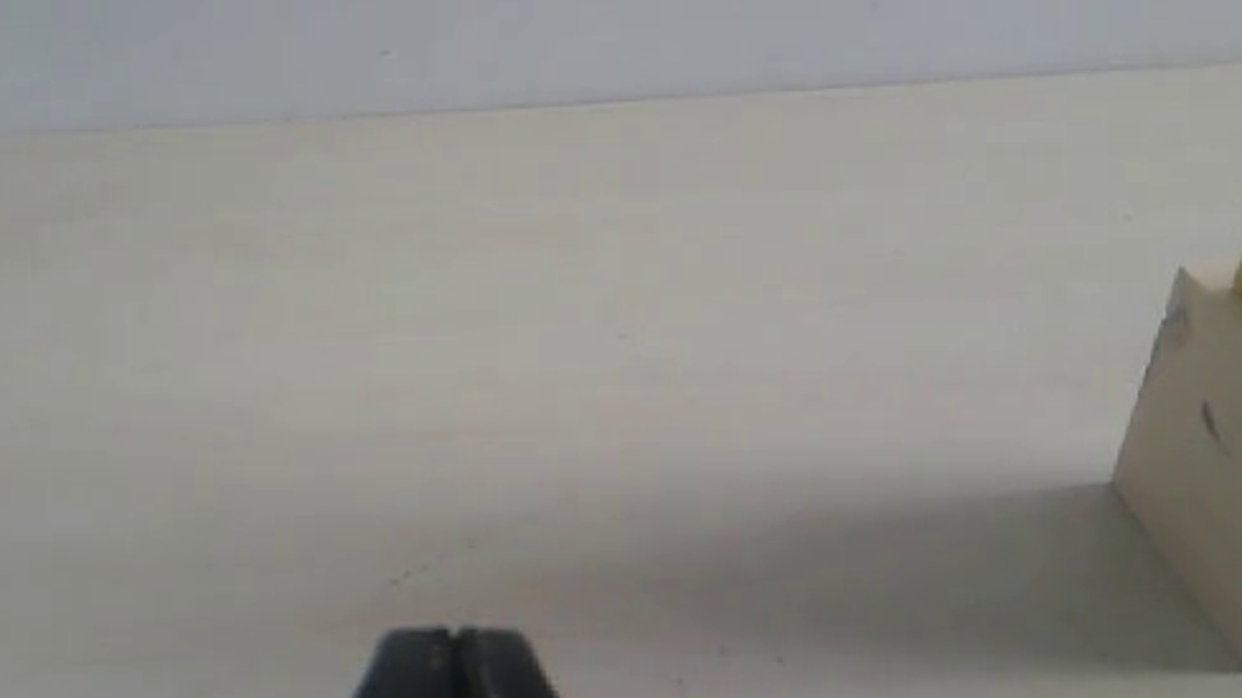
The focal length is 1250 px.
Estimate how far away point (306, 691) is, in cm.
34.9
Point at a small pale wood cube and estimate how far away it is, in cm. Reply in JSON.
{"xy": [1195, 460], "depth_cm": 35.6}
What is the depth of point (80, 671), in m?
0.361
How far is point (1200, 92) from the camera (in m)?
0.644
